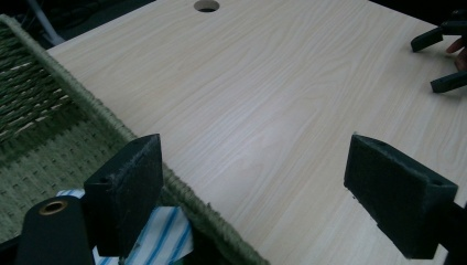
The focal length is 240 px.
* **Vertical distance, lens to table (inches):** 9
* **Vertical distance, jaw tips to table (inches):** 6
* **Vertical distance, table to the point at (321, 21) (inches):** 0
